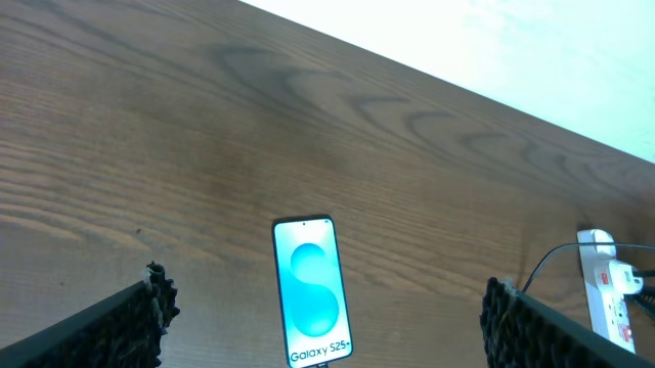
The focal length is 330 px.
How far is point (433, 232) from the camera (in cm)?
46.6
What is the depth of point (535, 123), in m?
0.63
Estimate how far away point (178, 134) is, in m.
0.38
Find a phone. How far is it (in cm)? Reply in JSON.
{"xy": [310, 280], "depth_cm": 37.7}
